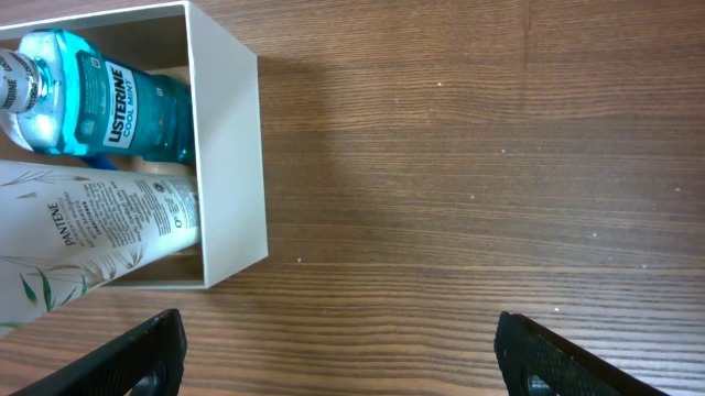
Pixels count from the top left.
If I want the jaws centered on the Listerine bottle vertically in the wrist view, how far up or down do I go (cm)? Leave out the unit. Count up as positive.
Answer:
3.0
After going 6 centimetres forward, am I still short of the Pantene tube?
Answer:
Yes
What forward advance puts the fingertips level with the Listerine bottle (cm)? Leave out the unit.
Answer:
14.8
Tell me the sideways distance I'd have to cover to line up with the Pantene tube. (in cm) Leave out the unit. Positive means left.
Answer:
12.7
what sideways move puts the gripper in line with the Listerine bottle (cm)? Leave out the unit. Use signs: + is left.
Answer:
16.3
